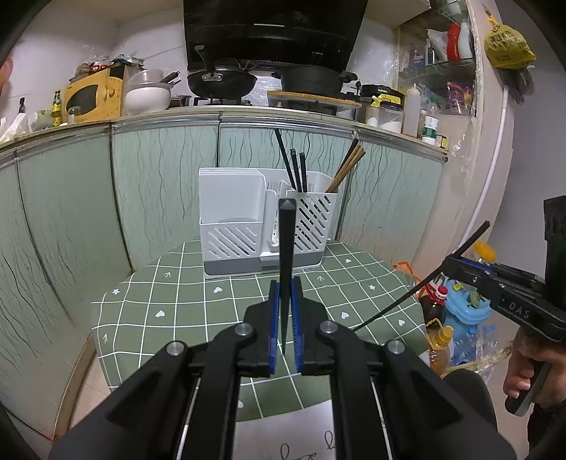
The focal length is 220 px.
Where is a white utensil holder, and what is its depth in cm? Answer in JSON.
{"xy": [234, 248], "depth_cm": 36.6}
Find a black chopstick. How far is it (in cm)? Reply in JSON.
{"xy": [283, 155], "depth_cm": 34.2}
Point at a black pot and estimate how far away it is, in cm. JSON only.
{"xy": [317, 80], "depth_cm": 73.9}
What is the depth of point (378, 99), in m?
0.823
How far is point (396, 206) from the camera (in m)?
0.769
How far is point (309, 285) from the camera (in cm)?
39.5
